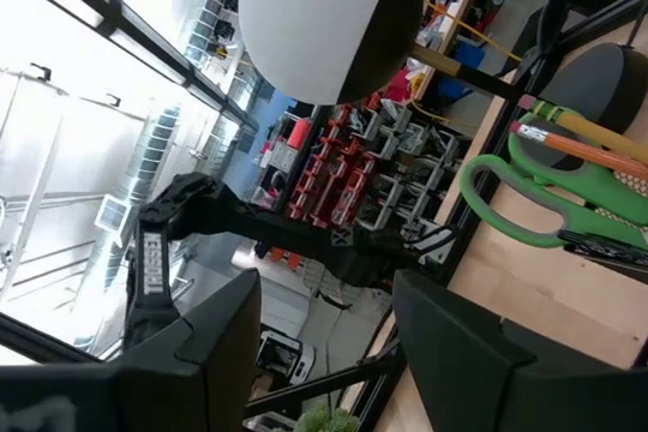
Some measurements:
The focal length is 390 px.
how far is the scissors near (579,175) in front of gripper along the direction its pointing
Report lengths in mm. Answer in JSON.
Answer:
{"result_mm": 103}
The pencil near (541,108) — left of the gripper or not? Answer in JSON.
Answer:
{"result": false}
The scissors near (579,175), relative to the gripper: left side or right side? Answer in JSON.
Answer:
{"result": "right"}
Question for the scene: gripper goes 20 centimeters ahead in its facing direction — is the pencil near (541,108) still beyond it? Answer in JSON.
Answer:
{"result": false}
